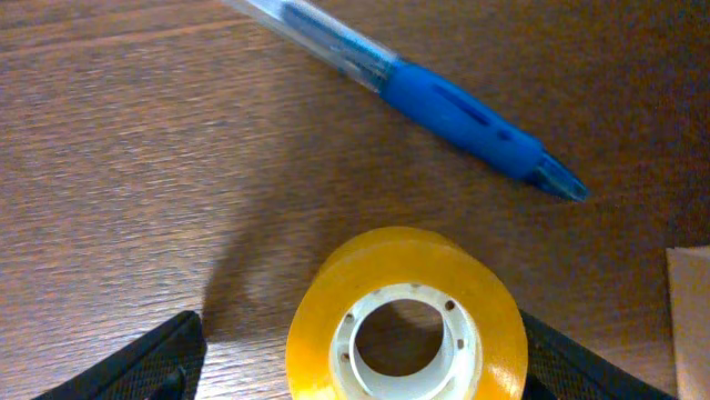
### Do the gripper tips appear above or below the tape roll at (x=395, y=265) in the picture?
Below.

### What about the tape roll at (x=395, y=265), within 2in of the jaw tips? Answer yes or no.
Yes.

